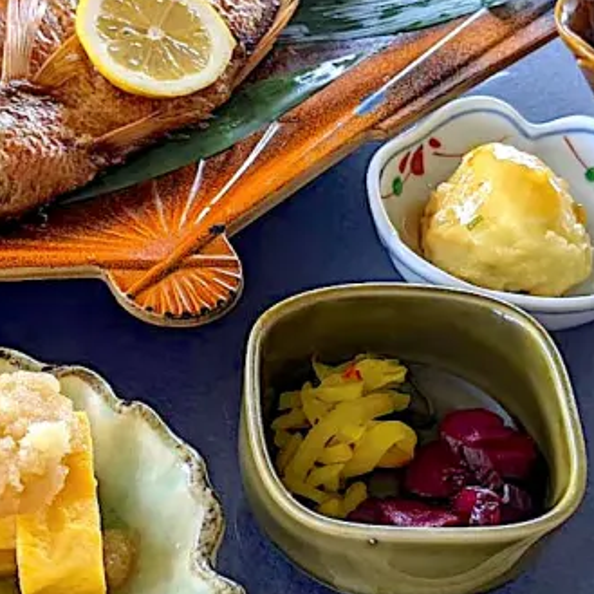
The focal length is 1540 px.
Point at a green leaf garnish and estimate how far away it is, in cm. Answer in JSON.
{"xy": [307, 24], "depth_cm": 45.8}
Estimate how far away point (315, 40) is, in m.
0.453
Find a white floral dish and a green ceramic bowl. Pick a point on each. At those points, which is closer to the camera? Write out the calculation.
White floral dish: at (575, 157), depth ≈ 41.1 cm
Green ceramic bowl: at (450, 378), depth ≈ 36.3 cm
Comparison: 36.3 < 41.1
Closer: green ceramic bowl
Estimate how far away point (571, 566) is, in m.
0.343
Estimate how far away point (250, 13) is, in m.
0.448
